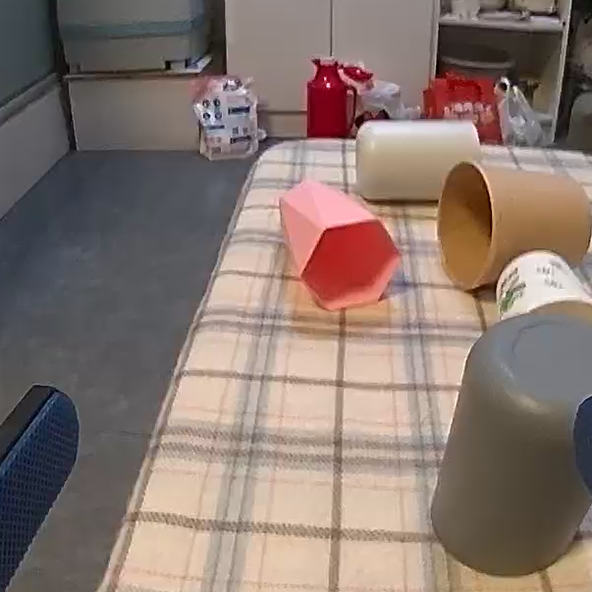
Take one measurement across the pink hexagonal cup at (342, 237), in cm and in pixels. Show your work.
Real size ≈ 6.1 cm
Opposite edges: (295, 272), (374, 215)
Size in the image = sqrt((374 - 295)^2 + (272 - 215)^2) = 97 px
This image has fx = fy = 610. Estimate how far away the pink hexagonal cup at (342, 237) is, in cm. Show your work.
Distance = focal length * real size / size in the image = 610 * 6.1 / 97 = 38.4 cm
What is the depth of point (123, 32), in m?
1.893
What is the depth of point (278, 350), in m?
0.362
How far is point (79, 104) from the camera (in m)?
2.013
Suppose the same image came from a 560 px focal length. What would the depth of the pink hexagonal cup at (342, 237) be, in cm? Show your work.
Distance = focal length * real size / size in the image = 560 * 6.1 / 97 = 35.2 cm
